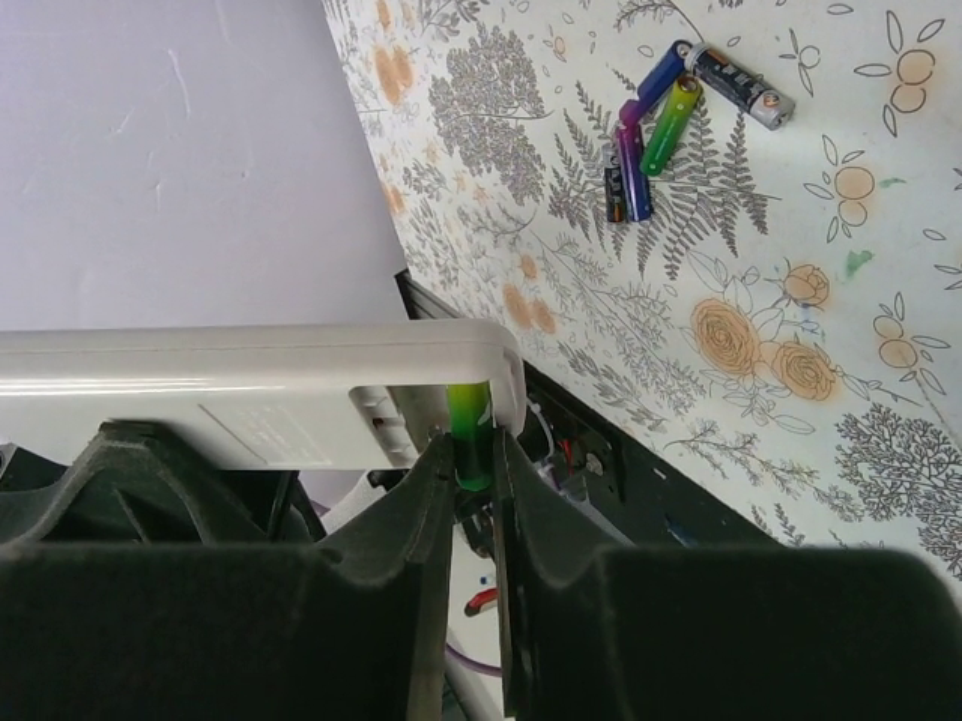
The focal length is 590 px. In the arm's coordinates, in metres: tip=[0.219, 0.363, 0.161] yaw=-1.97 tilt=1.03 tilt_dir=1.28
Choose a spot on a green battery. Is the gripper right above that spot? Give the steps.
Green battery: pixel (469, 401)
Spot straight below the gripper: (864, 235)
Gap right in the picture ≈ 0.000 m
Gap up in the picture ≈ 0.023 m (measured parallel to the ground, though from here the point appears below the landing spot)
Picture right, in the arm's axes = (cos(yaw), sin(yaw)) = (cos(-1.97), sin(-1.97)) = (-0.389, -0.921)
Picture up, in the arm's axes = (-sin(yaw), cos(yaw)) = (0.921, -0.389)
Move = gap right × picture right + gap up × picture up = 0.000 × (-0.389, -0.921) + 0.023 × (0.921, -0.389) = (0.021, -0.009) m
Target = tip + move = (0.219, 0.363) + (0.021, -0.009) = (0.240, 0.354) m
Length of the move = √(0.021² + (-0.009)²) = 0.023 m
Lined up (within 0.02 m)? 0.023 ≥ 0.02, so no
